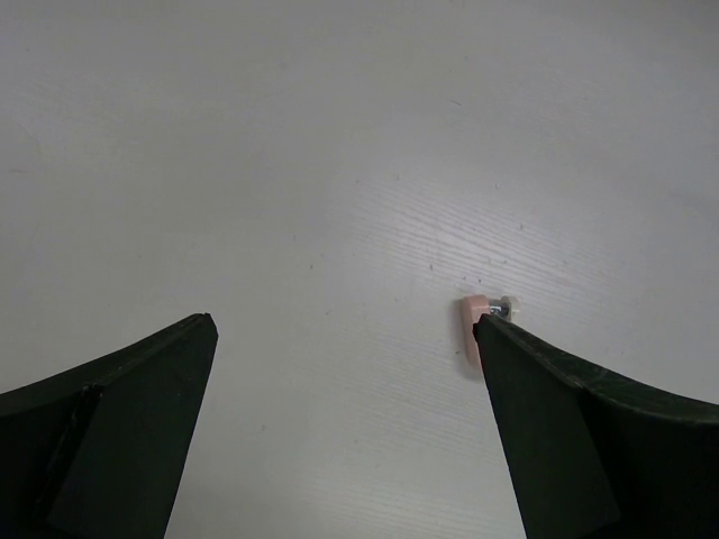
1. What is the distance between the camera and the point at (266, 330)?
13.3 in.
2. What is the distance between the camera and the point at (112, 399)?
3.5 in.
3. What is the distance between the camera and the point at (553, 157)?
15.4 in.
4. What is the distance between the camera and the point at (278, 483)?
12.8 in.
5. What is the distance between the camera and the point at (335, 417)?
13.3 in.
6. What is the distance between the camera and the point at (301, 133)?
14.1 in.
